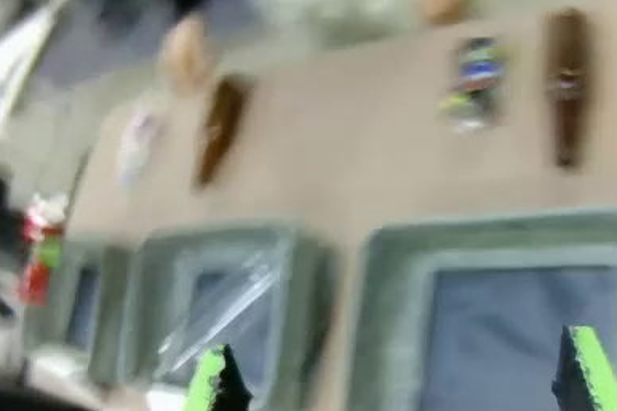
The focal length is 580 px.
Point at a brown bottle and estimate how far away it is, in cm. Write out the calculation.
Position in the image: (568, 67)
Edge pixels: (545, 88), (589, 88)
Apparent size = 589 − 545 = 44 px
Actual size ≈ 4.8 cm
Depth = focal length × actual size / apparent size = 580 × 4.8 / 44 = 63.3 cm
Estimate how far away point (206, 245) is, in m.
0.789
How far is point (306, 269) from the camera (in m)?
0.668
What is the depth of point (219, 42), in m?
2.703
